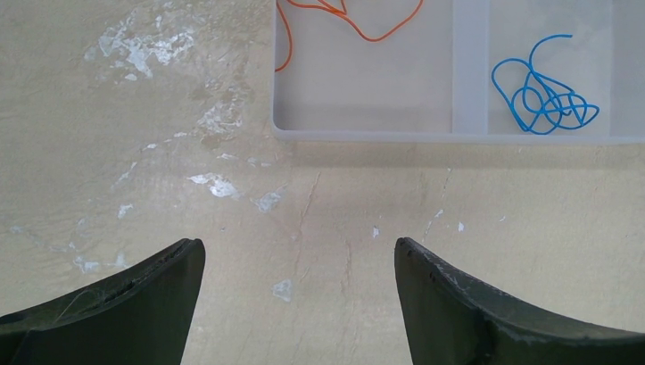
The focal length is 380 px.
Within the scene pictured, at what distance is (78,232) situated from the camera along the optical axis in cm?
27.8

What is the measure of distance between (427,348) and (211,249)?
216 mm

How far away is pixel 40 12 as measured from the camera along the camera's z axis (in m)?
0.272

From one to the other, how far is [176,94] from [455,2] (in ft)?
0.758

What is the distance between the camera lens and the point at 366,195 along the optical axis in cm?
30.4

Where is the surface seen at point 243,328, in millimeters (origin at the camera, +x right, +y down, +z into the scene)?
(-61, 113, 294)

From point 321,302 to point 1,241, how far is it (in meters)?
0.239

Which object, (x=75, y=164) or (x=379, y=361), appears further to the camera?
(x=379, y=361)

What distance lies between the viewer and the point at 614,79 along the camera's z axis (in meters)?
0.324

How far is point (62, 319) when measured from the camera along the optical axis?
0.232 feet

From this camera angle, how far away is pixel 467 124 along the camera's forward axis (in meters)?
0.310

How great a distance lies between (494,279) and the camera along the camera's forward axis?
0.319m

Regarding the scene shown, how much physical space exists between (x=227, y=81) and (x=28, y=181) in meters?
0.161

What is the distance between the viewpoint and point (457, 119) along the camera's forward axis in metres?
0.309

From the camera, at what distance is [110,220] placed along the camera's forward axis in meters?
0.281

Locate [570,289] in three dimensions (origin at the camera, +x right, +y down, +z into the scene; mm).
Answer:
(212, 92, 327)

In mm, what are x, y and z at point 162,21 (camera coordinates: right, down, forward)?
(-119, -120, 282)

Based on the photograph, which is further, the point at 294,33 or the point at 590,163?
the point at 590,163

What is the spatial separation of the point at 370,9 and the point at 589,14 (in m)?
0.190

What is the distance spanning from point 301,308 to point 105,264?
0.150m

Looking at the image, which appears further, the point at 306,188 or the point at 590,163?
the point at 590,163
